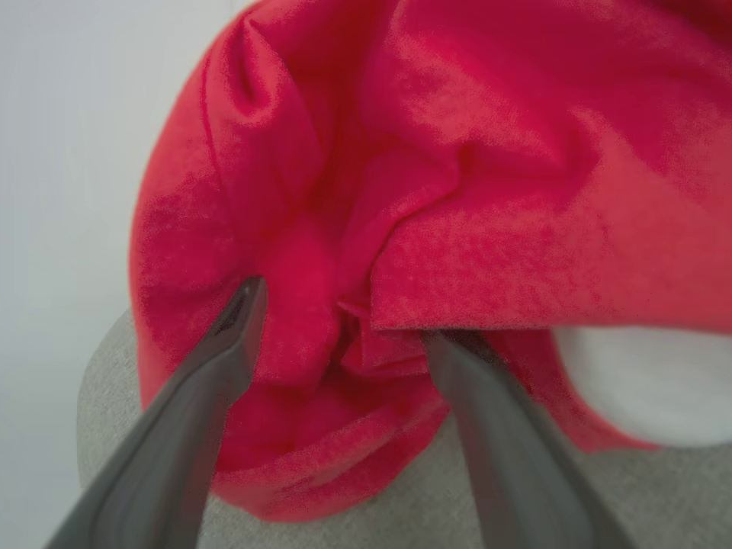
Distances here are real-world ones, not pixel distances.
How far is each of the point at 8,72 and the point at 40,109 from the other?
0.026 m

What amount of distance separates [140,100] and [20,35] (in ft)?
0.241

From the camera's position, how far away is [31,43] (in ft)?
0.636

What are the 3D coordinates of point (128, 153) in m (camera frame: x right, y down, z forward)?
(-0.174, -0.090, 0.260)

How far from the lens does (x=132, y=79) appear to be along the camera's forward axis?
0.236 m

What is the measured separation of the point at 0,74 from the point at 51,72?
27 millimetres

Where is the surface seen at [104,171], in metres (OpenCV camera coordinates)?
(-0.192, -0.076, 0.257)

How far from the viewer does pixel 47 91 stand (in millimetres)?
211

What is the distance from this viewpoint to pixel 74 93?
22.1 centimetres

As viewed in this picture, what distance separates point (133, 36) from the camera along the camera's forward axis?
0.736 ft

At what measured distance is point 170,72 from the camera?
0.815 ft

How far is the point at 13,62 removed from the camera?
0.193 metres

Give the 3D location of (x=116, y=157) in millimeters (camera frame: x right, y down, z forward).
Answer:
(-182, -86, 257)

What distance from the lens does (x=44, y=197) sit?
24.1 centimetres

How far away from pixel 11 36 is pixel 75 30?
0.112 ft

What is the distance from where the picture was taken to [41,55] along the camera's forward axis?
0.200 metres
